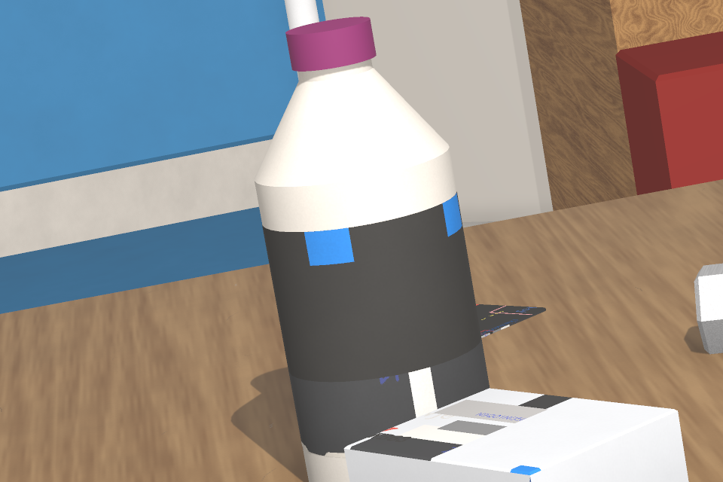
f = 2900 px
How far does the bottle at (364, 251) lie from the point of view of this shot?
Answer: 99.1 centimetres
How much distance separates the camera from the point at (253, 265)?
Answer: 239.5 centimetres
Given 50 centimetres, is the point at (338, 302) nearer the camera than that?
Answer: No
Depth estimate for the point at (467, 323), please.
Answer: 101.5 centimetres
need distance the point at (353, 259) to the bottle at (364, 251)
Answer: 0.4 centimetres
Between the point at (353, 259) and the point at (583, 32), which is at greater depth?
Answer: The point at (583, 32)
